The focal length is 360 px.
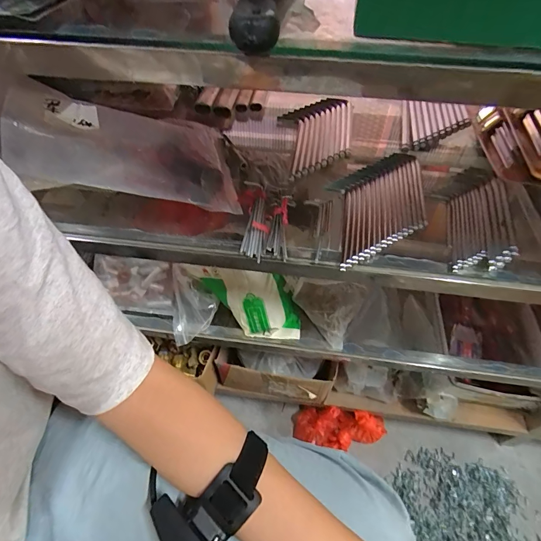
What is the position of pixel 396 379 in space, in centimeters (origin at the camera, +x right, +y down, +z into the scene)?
(26.1, 22.5, 74.0)

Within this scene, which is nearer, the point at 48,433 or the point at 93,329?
the point at 93,329

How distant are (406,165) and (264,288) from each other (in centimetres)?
26.3

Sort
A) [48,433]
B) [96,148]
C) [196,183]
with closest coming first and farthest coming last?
[48,433], [96,148], [196,183]

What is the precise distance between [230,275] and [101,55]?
31.7 cm

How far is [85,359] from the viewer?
0.803 feet

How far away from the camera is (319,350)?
1.835ft

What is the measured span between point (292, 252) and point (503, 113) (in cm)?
38.5

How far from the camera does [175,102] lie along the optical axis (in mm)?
591

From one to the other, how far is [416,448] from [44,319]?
81.1cm

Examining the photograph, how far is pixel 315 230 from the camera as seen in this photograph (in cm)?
41.3

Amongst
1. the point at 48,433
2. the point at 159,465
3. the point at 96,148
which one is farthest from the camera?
the point at 96,148

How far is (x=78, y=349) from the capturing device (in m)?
0.240

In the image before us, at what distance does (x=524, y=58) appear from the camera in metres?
0.217

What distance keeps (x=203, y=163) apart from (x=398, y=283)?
10.46 inches

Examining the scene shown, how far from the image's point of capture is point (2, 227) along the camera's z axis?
20.4cm

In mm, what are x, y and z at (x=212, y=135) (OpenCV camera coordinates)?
(-82, -188, 493)

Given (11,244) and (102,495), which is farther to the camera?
(102,495)

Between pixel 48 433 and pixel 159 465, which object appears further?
pixel 48 433

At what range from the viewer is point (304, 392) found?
684 mm

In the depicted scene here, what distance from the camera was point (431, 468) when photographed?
75.6cm

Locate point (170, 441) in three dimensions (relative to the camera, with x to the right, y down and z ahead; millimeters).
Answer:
(-76, 130, 270)

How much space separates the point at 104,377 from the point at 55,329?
0.051 m
